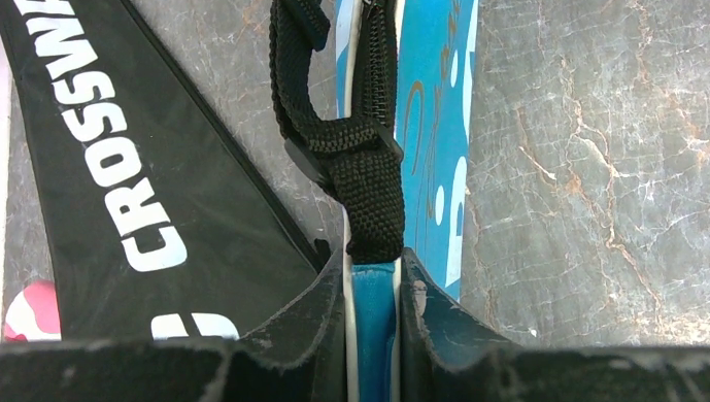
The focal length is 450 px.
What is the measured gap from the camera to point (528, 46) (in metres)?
0.312

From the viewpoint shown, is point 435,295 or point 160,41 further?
point 160,41

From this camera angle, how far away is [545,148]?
0.305 meters

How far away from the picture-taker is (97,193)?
0.395 metres

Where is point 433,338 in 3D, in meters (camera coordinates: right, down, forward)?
(0.013, 0.023, 0.075)

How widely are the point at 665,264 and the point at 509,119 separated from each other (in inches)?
5.54

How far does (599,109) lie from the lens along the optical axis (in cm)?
29.4

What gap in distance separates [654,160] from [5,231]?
0.618m

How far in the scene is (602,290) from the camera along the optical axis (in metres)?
0.289

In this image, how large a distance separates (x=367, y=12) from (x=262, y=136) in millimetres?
287

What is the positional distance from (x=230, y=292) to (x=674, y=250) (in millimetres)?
319

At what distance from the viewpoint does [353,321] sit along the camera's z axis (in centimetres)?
9.9

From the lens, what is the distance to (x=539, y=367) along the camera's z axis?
0.104 ft

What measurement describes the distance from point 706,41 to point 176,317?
1.405 feet

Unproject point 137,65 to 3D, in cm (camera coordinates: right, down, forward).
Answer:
(-19.9, -12.5, 42.1)

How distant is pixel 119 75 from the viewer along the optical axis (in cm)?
42.1

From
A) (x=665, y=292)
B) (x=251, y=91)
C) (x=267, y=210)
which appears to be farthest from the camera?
(x=251, y=91)

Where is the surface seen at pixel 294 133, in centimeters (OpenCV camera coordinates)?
(-1.4, -1.6, 10.5)

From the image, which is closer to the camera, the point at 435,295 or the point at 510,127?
the point at 435,295

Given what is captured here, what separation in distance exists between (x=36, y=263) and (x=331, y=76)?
372 mm

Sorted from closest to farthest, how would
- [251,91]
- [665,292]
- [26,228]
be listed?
1. [665,292]
2. [251,91]
3. [26,228]

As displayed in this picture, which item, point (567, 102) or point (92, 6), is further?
point (92, 6)

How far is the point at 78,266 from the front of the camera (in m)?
0.391
